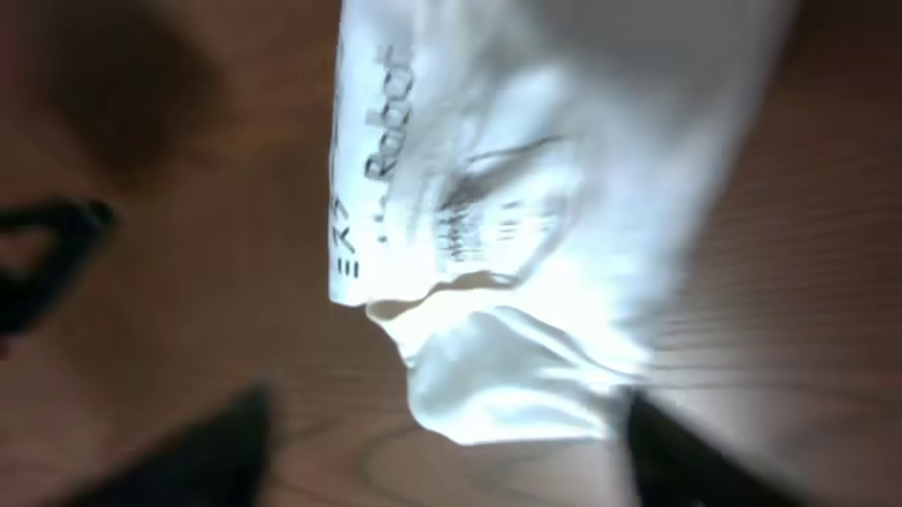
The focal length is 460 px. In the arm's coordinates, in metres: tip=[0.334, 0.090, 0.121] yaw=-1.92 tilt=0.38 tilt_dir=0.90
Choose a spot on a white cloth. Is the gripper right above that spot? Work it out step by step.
White cloth: at (522, 218)
Where the gripper would land: (530, 279)
Gap right in the picture ≈ -0.005 m
Gap up in the picture ≈ 0.022 m
Picture right, in the arm's axes = (cos(yaw), sin(yaw)) = (cos(-1.92), sin(-1.92)) = (-0.342, -0.940)
Picture up, in the arm's axes = (-sin(yaw), cos(yaw)) = (0.940, -0.342)
Move = gap right × picture right + gap up × picture up = -0.005 × (-0.342, -0.940) + 0.022 × (0.940, -0.342) = (0.022, -0.003) m
Target = tip + move = (0.334, 0.090) + (0.022, -0.003) = (0.356, 0.087) m
Length of the move = √(0.022² + (-0.003)²) = 0.022 m
Lined up (within 0.02 m)? 0.022 ≥ 0.02, so no
